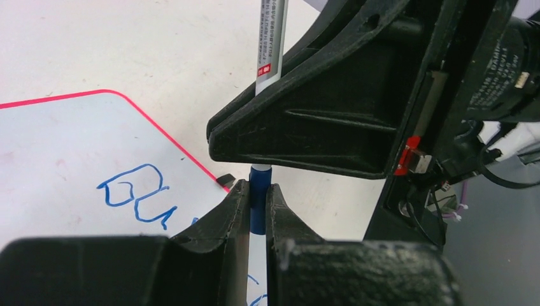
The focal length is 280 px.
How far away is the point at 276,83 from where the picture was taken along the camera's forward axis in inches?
4.44

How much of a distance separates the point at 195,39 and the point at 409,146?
473mm

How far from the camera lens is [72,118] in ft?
1.001

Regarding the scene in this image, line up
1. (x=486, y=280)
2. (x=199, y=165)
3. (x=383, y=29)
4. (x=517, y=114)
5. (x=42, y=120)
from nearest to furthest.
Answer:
1. (x=383, y=29)
2. (x=517, y=114)
3. (x=42, y=120)
4. (x=199, y=165)
5. (x=486, y=280)

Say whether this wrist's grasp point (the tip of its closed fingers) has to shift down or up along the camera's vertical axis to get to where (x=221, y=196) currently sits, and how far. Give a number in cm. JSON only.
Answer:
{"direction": "down", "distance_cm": 3.4}

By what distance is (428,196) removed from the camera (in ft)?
1.642

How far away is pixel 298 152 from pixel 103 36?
0.472 m

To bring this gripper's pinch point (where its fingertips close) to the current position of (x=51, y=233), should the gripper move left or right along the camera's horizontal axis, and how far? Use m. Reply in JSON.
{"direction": "left", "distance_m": 0.168}

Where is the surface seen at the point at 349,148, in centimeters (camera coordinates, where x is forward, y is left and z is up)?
(12.6, -3.7, 0.4)

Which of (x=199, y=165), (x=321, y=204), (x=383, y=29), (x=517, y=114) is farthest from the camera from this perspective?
(x=321, y=204)

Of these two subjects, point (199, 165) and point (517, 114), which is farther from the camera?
point (199, 165)

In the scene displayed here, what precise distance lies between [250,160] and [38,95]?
0.409 metres

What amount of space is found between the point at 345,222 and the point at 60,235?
1.189 ft

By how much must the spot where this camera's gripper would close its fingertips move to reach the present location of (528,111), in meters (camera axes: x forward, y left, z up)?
(0.002, -0.150, 0.042)

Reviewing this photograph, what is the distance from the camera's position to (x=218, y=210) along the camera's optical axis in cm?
10.1

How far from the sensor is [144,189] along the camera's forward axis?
0.295 m

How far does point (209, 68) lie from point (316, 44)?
0.390 meters

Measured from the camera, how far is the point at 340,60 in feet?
0.340

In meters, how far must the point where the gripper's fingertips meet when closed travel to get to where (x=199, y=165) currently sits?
0.237

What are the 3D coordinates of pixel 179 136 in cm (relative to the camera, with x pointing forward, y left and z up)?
(41.1, 13.3, 2.9)

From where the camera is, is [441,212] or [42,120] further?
[441,212]

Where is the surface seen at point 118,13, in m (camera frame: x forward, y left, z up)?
(0.474, 0.261, 0.249)

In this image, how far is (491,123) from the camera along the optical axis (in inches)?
14.76

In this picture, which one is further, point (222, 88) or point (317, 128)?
point (222, 88)

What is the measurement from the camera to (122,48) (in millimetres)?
446

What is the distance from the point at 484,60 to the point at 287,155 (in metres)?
0.085

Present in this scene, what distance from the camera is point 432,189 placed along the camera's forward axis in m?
0.501
